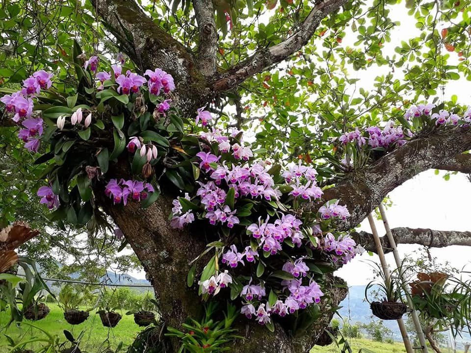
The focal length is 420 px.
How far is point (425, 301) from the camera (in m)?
3.73
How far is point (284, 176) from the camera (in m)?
3.06
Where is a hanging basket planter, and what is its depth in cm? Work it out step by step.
Location: (388, 310)
Opposite edges: (371, 309), (405, 311)
Size in pixels = sqrt((405 - 371)**2 + (311 - 309)**2) = 34 px
True size ~ 27.8 cm
Depth = focal length * true size / size in pixels = 420 * 27.8 / 34 = 343.4 cm
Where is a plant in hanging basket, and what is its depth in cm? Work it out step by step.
Location: (386, 294)
Opposite edges: (380, 265), (390, 319)
Size in pixels = sqrt((390 - 380)**2 + (319 - 265)**2) = 55 px
True size ~ 45.4 cm
Depth = focal length * true size / size in pixels = 420 * 45.4 / 55 = 346.7 cm
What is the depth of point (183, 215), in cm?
262.1
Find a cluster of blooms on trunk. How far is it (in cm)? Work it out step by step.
Location: (266, 229)
Opposite edges: (197, 111), (307, 305)
Size in pixels = sqrt((307 - 197)**2 + (305 - 111)**2) = 223 px
True size ~ 145.2 cm
Depth = focal length * true size / size in pixels = 420 * 145.2 / 223 = 273.5 cm
